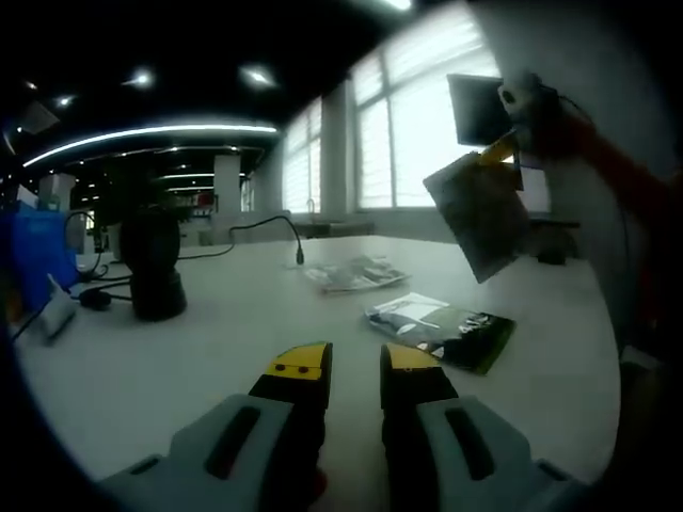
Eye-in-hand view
For my depth test, please say which of pixel (330, 97) and pixel (413, 209) is the farther object.
pixel (330, 97)
So which is further, pixel (314, 333) or pixel (227, 208)?
pixel (227, 208)
Pixel (330, 97) and pixel (314, 333): distance (m)? Number only.
3.04
Pixel (172, 261) is it farther from camera than pixel (321, 196)? (yes/no)
No.
Range to pixel (503, 188) (m)? Number only.
0.23
Estimate the true distance between pixel (413, 209) and pixel (321, 196). In m, please. Number only.
1.47
